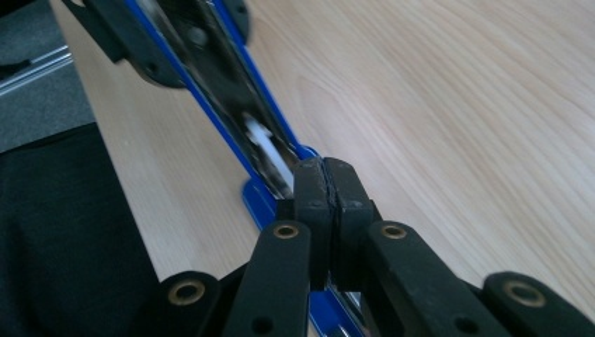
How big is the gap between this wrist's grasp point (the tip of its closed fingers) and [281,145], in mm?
27

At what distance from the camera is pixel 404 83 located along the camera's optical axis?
0.191 metres

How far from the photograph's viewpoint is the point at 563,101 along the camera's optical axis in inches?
7.03

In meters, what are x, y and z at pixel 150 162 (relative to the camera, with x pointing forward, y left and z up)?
(0.183, 0.088, 0.004)

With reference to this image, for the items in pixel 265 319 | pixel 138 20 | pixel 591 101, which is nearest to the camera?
pixel 265 319

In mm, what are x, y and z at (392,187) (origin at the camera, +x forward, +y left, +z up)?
(168, -53, -11)

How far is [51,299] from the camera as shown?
0.205 metres

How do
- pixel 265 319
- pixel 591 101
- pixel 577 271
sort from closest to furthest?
pixel 265 319
pixel 577 271
pixel 591 101

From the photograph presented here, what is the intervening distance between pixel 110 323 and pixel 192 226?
11.7cm

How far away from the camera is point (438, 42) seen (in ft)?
0.655

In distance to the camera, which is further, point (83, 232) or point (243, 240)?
point (83, 232)

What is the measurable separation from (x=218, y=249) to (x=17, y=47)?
130.9 centimetres

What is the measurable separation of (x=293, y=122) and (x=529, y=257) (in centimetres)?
14.3

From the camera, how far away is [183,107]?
195 mm

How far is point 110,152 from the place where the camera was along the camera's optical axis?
188 mm

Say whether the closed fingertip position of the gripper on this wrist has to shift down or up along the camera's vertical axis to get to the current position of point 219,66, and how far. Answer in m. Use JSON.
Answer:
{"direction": "up", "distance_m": 0.041}

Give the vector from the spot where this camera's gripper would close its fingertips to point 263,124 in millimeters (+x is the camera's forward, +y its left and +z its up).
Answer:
(7, 22, 24)

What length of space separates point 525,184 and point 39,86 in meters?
1.245

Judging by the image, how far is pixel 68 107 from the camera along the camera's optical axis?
913 mm

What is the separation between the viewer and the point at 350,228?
0.235ft

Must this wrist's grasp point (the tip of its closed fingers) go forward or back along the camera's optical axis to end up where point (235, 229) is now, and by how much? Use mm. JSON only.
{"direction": "forward", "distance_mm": 54}

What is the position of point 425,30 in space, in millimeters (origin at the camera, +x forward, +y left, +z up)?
(204, -87, 93)

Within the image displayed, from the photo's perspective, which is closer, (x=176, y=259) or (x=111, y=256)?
(x=176, y=259)

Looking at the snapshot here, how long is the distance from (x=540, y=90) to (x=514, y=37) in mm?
41

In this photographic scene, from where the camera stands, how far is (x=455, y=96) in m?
0.185

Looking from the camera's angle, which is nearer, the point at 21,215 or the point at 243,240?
the point at 243,240

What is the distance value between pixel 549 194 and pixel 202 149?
194 millimetres
